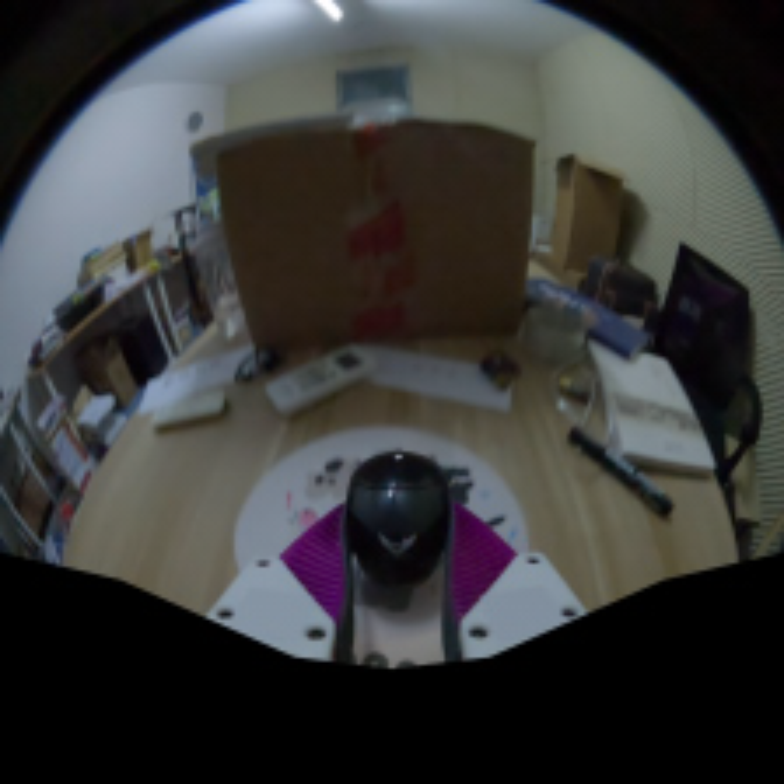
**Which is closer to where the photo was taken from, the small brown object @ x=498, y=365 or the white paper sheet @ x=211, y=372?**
The small brown object.

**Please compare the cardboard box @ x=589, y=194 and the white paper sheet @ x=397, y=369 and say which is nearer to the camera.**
The white paper sheet.

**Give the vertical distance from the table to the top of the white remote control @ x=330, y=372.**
0.7 in.

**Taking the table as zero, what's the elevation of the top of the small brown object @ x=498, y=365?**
0.6 in.

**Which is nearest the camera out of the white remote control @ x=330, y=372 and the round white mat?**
The round white mat.

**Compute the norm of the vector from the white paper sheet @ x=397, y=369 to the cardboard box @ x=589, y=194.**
76.9 in.

